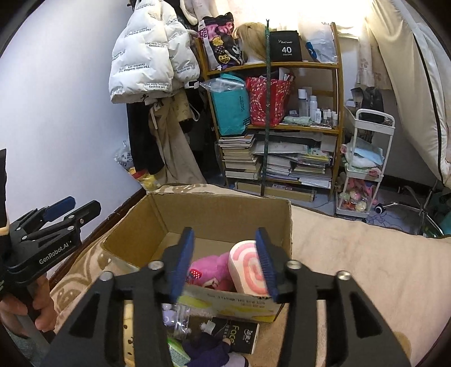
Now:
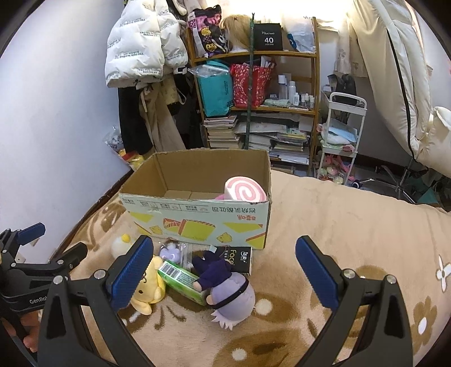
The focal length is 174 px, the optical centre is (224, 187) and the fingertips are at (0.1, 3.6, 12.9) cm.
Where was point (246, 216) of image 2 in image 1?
[252, 305]
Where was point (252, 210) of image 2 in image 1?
[260, 302]
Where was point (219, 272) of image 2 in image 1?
[213, 362]
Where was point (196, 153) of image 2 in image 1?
[199, 198]
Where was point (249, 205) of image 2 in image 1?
[255, 298]
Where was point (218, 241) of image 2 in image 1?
[218, 312]
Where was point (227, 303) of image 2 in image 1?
out of view
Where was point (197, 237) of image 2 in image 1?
[195, 305]
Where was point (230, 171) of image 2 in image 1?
[240, 221]
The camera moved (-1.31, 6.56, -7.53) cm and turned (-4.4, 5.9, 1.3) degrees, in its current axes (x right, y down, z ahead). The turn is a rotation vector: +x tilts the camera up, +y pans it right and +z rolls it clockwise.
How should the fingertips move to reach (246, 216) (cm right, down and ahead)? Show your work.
Same point in image 1: (252, 305)
Lens distortion: too large to triangulate
Depth by eye ≈ 22.8 cm
Right of the camera = (x − centre x) × depth ÷ focal length = (246 − 224) × 22.8 ÷ 174 = 2.9 cm
Down from the camera = (y − centre y) × depth ÷ focal length = (216 − 187) × 22.8 ÷ 174 = 3.8 cm
From the fingertips = (right, down, depth) − fingertips = (2.9, 3.8, 22.8) − (0.1, 3.6, 12.9) = (2.8, 0.2, 9.9) cm
Between the fingers? no
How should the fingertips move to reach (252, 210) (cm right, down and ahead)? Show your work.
Same point in image 1: (260, 302)
Lens distortion: too large to triangulate
Depth by eye ≈ 21.8 cm
Right of the camera = (x − centre x) × depth ÷ focal length = (252 − 224) × 21.8 ÷ 174 = 3.5 cm
Down from the camera = (y − centre y) × depth ÷ focal length = (210 − 187) × 21.8 ÷ 174 = 2.9 cm
From the fingertips = (right, down, depth) − fingertips = (3.5, 2.9, 21.8) − (0.1, 3.6, 12.9) = (3.4, -0.7, 8.9) cm
Between the fingers? no
